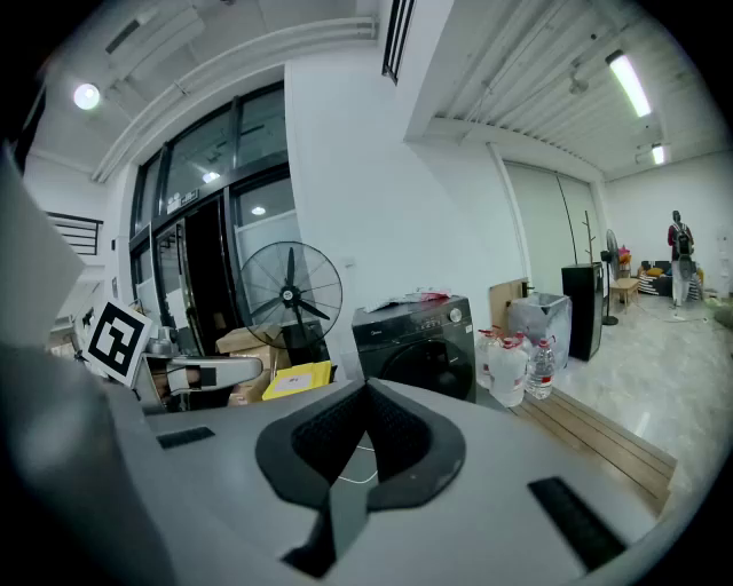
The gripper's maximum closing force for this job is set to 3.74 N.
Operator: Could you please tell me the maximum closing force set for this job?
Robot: 3.74 N
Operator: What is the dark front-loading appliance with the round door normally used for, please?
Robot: Washing clothes
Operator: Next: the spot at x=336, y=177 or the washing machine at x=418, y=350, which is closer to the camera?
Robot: The washing machine at x=418, y=350
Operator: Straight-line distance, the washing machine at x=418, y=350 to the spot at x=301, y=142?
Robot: Approx. 2.10m
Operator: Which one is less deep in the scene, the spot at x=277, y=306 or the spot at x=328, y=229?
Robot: The spot at x=277, y=306
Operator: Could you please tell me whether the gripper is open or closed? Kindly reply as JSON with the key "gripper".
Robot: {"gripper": "closed"}
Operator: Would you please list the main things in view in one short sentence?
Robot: In view are a gripper, a washing machine, a large fan, clear plastic bottles, cardboard boxes, a black-and-white square marker, a wooden platform and a figure in the background.
